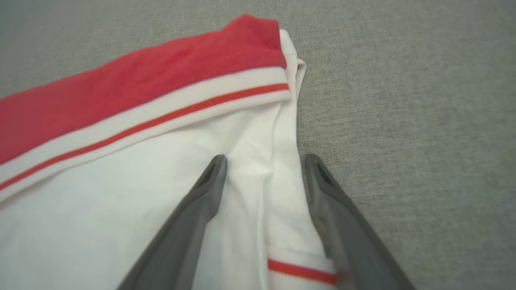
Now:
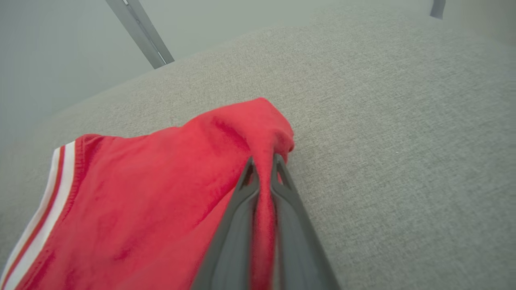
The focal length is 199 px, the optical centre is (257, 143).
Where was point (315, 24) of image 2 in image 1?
out of view
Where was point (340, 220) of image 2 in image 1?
[475, 233]
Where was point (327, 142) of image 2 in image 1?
[471, 107]
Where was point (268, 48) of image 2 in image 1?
out of view
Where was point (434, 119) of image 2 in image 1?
out of view
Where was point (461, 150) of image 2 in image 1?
out of view
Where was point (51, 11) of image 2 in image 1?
out of view
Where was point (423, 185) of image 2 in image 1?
out of view
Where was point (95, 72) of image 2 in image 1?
out of view
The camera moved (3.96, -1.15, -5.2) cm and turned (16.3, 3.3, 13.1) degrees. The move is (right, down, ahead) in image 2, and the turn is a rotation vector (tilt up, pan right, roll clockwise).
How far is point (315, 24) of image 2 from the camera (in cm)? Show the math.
Match in image 1: out of view, so can't triangulate
Depth ≈ 29.0 cm
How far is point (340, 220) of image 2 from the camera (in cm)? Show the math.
Match in image 1: (475, 233)
Lens distortion: too large to triangulate
Depth ≈ 12.1 cm
